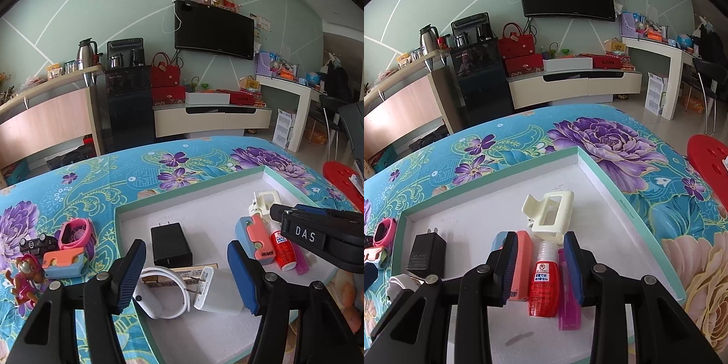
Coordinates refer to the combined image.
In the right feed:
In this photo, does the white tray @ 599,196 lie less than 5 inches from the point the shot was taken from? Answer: nope
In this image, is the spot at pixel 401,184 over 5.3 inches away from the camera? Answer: yep
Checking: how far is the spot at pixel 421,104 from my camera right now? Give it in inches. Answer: 39.7 inches
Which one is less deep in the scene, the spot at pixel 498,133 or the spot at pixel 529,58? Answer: the spot at pixel 498,133
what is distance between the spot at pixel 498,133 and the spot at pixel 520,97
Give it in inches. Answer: 39.1 inches
